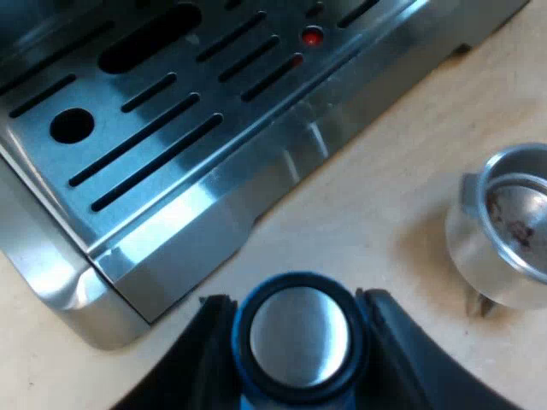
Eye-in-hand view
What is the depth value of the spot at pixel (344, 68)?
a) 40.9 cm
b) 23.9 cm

b) 23.9 cm

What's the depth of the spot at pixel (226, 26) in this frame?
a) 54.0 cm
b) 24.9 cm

b) 24.9 cm

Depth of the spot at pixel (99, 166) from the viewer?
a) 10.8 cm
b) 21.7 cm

b) 21.7 cm

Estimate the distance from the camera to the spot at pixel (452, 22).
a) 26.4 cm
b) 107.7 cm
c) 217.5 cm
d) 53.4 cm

a) 26.4 cm

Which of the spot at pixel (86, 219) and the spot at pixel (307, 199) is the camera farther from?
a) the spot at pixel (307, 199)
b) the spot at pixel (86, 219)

a) the spot at pixel (307, 199)

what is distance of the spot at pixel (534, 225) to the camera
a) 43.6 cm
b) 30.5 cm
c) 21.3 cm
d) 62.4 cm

c) 21.3 cm

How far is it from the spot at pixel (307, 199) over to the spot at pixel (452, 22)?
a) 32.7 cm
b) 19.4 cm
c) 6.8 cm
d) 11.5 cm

d) 11.5 cm

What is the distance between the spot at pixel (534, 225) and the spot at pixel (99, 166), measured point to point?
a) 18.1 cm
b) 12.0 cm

a) 18.1 cm

